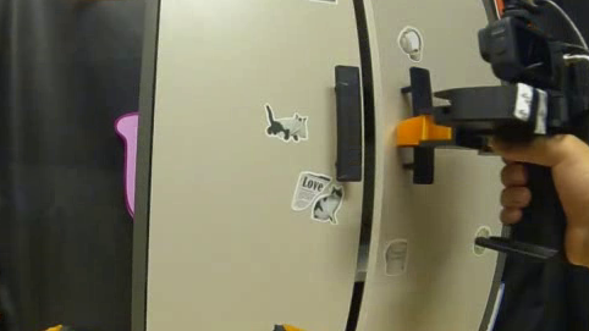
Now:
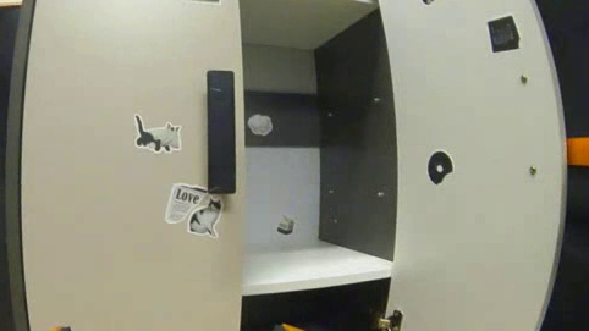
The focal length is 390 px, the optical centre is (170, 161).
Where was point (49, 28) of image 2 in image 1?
[175, 19]
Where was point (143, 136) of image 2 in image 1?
[273, 125]
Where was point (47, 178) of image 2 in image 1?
[176, 164]
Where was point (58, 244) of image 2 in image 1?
[183, 230]
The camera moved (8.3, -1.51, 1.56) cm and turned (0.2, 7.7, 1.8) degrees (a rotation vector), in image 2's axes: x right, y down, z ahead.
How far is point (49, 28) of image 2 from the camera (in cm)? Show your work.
Match in image 1: (175, 19)
Lens distortion: too large to triangulate
Depth ≈ 41.4 cm
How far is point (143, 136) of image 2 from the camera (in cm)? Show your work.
Match in image 1: (273, 125)
Lens distortion: too large to triangulate
Depth ≈ 41.7 cm
